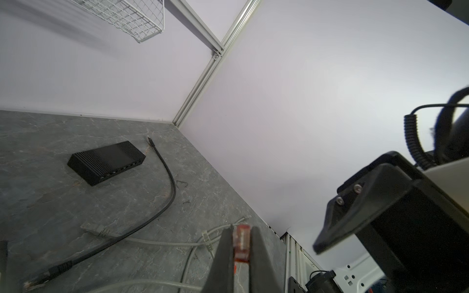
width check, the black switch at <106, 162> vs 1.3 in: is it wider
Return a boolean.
True

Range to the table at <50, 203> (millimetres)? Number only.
271

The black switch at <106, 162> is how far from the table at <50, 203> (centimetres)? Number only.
10.6

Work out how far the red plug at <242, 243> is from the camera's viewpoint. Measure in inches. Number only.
3.2

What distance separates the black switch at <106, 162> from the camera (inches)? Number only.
14.2

